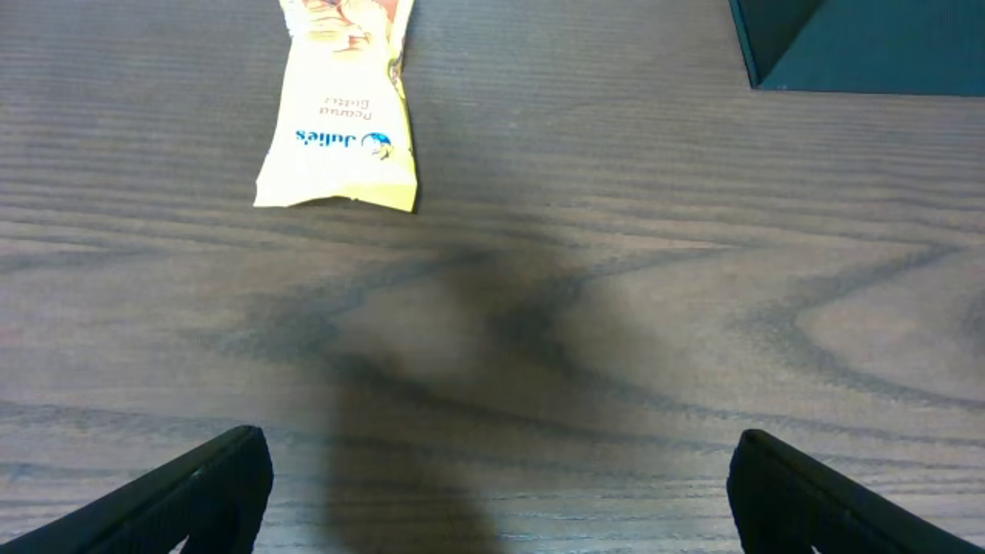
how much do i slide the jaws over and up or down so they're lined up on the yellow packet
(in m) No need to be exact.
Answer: Left: 0.06m; up: 0.03m
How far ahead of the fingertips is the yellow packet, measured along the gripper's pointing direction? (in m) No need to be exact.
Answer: About 0.14m
